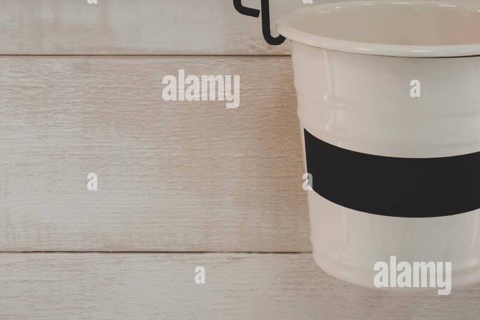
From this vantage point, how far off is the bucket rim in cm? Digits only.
38.4
